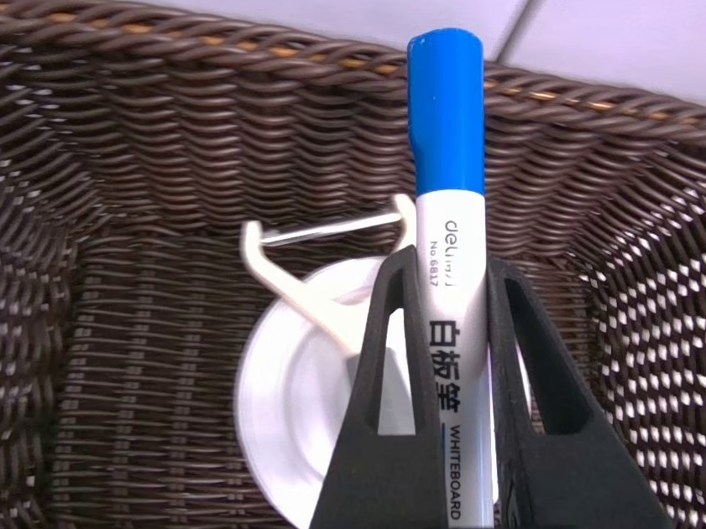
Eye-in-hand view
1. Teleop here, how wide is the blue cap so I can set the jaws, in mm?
21 mm
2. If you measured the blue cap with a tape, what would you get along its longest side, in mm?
45 mm
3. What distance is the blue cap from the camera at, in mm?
147 mm
